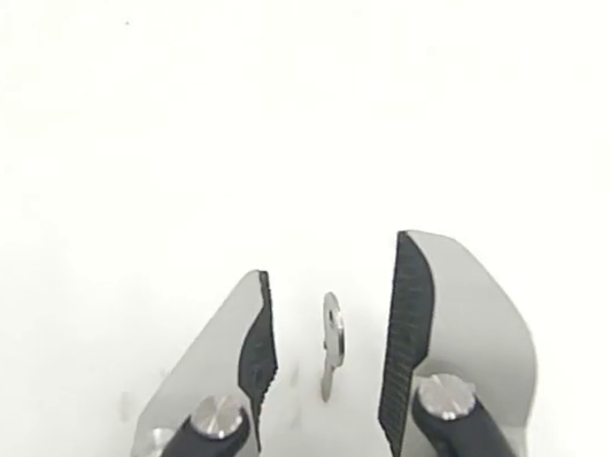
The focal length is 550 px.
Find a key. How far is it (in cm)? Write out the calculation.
Location: (332, 345)
Endpoints: (332, 387), (335, 294)
Size in pixels = √((335 − 332)² + (387 − 294)²) = 93 px
Physical size ≈ 2.7 cm
Depth = focal length × physical size ÷ size in pixels = 550 × 2.7 ÷ 93 = 16.0 cm
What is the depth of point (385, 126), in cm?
17.8
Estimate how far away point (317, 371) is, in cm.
15.7
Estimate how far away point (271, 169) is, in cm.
17.6
